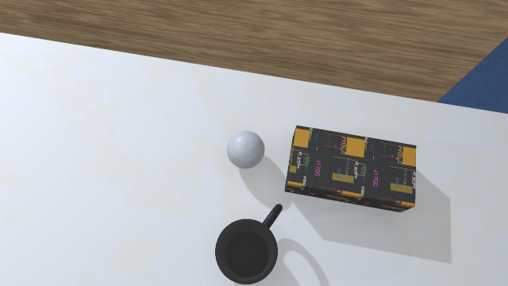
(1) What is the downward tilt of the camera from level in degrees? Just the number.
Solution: 69
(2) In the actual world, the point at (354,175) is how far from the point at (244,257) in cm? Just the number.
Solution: 19.1
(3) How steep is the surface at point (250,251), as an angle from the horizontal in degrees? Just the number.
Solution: 0
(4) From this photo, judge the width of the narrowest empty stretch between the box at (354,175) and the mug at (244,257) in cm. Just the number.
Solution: 3.0
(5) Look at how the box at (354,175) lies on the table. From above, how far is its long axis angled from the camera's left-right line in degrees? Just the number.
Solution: 10
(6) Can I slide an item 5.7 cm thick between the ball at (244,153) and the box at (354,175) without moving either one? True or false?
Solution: False
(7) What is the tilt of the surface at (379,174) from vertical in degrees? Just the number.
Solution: 90
